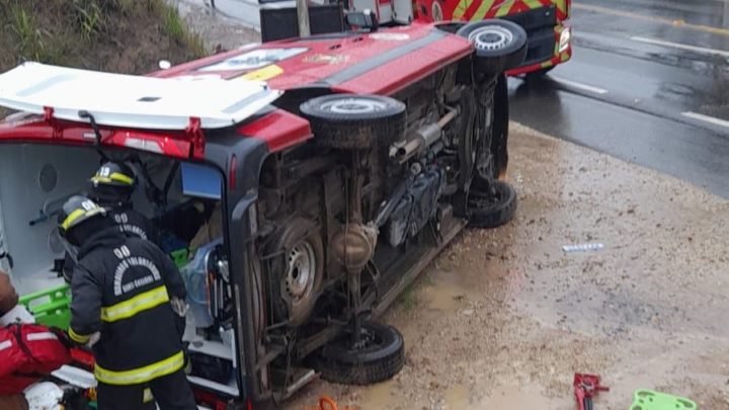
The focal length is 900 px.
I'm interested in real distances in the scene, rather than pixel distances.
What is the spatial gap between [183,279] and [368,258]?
3.63 ft

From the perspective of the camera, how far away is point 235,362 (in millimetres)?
4383

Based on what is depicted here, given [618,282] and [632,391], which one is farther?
[618,282]

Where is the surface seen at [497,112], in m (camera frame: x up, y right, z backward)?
(0.80, 1.16, -7.82)

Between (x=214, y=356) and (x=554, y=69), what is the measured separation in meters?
10.2

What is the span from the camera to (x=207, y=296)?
15.0 ft

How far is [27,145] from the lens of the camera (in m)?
5.04

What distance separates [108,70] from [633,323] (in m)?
7.43

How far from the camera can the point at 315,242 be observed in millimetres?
4938

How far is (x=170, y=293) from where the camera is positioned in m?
4.22

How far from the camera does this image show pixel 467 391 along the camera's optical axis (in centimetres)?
516

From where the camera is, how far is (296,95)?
534 cm

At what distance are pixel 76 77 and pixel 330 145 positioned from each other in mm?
1504

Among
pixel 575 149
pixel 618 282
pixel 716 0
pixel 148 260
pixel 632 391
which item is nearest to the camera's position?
pixel 148 260

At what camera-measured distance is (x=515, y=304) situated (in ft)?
20.5

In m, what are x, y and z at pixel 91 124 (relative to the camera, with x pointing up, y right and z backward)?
(0.40, -1.33, -4.40)

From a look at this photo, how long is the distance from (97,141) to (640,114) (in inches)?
331

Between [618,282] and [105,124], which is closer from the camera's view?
[105,124]

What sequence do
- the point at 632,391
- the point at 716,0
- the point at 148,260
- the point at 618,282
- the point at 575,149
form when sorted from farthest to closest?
the point at 716,0 > the point at 575,149 > the point at 618,282 > the point at 632,391 > the point at 148,260

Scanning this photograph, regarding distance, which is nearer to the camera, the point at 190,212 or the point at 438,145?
the point at 190,212

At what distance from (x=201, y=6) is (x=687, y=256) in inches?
579

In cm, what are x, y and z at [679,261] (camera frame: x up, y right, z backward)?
(-43, 237, -677)

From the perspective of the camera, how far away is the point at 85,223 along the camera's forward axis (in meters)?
3.94
